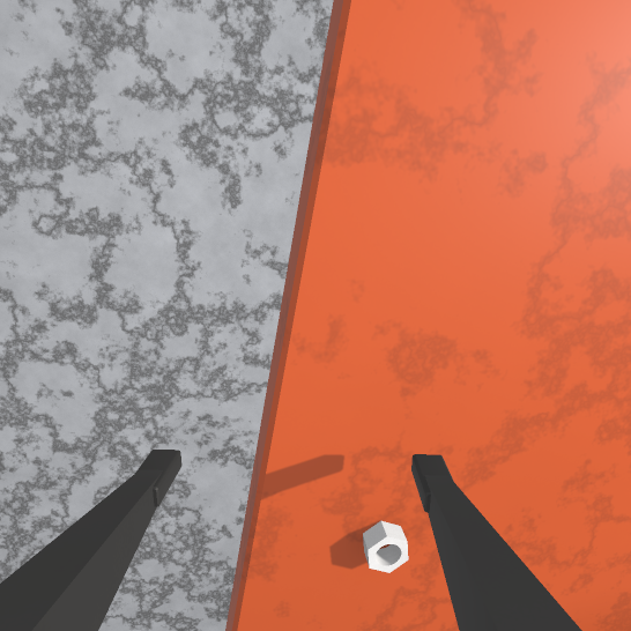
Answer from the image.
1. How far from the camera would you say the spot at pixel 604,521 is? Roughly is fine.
approximately 19 centimetres
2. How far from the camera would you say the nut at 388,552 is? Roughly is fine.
approximately 17 centimetres
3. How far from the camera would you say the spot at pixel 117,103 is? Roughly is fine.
approximately 74 centimetres
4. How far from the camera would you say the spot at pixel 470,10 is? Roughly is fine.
approximately 12 centimetres
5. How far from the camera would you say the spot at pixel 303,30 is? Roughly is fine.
approximately 75 centimetres
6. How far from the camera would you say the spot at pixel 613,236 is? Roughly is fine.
approximately 15 centimetres
